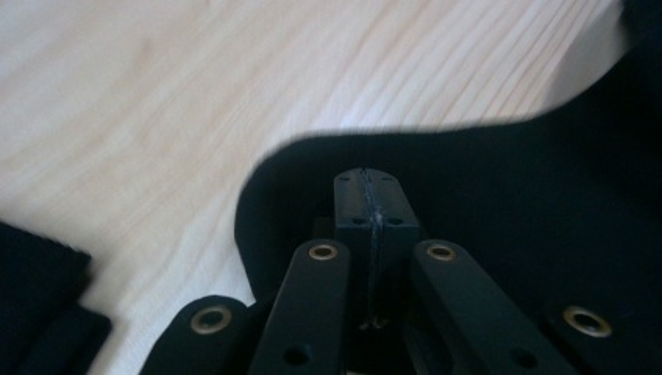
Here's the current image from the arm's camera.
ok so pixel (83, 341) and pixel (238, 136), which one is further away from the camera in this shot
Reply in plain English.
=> It's pixel (238, 136).
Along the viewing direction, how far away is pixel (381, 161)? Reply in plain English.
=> Roughly 11.0 cm.
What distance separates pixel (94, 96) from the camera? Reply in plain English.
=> Its depth is about 15.9 cm.
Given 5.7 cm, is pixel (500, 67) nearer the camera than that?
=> No
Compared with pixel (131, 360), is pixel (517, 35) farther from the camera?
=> Yes
